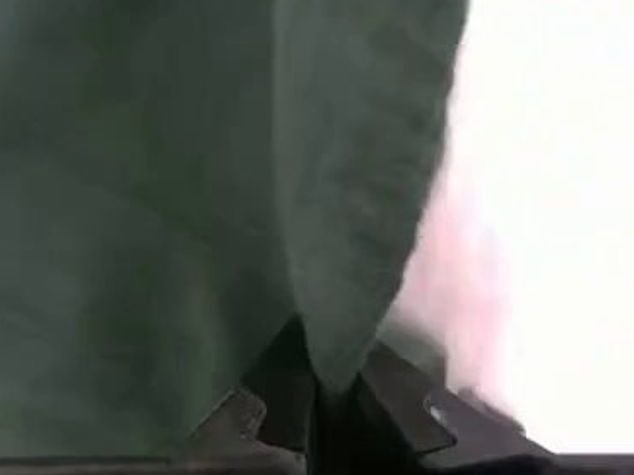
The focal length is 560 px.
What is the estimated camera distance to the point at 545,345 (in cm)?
20.1

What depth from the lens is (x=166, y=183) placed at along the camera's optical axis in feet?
0.555

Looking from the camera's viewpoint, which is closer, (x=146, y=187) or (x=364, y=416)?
(x=364, y=416)

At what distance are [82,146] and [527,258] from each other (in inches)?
6.13

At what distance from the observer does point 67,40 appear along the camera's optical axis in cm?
16.3

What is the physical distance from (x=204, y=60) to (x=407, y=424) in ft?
0.450

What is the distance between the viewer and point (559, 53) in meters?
0.209

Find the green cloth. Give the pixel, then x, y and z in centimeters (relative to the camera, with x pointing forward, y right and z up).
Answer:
(322, 337), at (9.4, 0.1, -1.7)

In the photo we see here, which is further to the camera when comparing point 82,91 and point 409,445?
point 82,91

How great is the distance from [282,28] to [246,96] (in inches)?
0.93

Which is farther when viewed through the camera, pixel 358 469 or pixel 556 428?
pixel 556 428

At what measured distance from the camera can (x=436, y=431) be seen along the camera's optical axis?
0.063 m

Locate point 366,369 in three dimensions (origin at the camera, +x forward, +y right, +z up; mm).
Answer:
(80, 7, -19)

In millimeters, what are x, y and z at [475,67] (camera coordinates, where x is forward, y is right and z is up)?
(206, 57, 61)

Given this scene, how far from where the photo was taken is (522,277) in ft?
0.663

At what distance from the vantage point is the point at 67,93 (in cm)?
16.5

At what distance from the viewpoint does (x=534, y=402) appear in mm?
199
